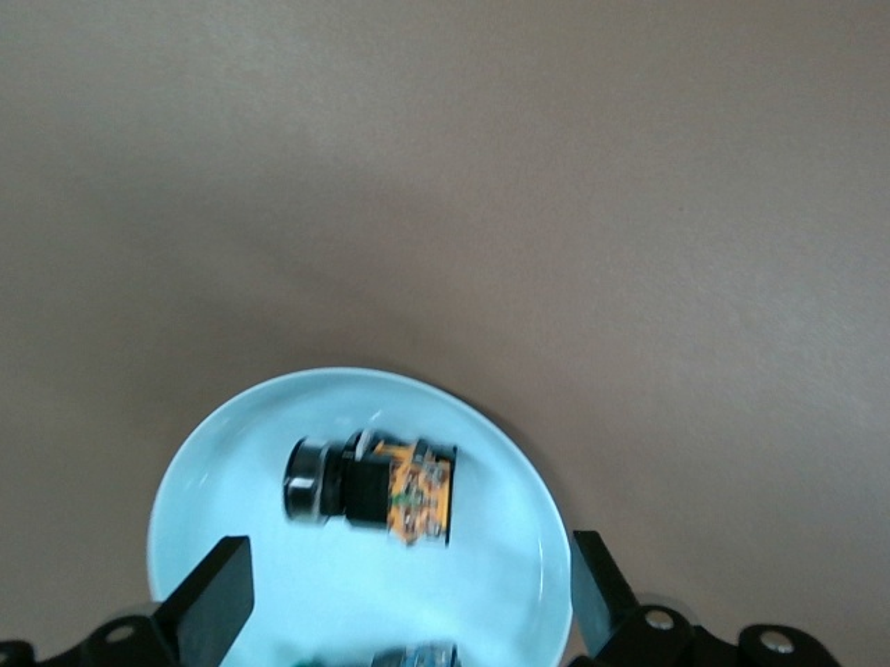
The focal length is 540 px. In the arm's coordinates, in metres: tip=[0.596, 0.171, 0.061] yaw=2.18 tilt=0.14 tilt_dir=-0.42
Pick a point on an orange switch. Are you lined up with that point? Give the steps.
Orange switch: at (374, 488)
Spot straight below the gripper: (438, 475)
Offset right in the picture ≈ -0.025 m
Offset up in the picture ≈ -0.004 m
Picture right, in the arm's axes = (cos(yaw), sin(yaw)) = (cos(2.18), sin(2.18)) = (-0.572, 0.820)
Picture up, in the arm's axes = (-sin(yaw), cos(yaw)) = (-0.820, -0.572)
Move = offset right × picture right + offset up × picture up = -0.025 × (-0.572, 0.820) + (-0.004) × (-0.820, -0.572) = (0.018, -0.018) m
Target = tip + move = (0.596, 0.171) + (0.018, -0.018) = (0.614, 0.153) m
Distance to move = √(0.018² + (-0.018)²) = 0.025 m
Lined up (within 0.02 m)? 0.025 ≥ 0.02, so no
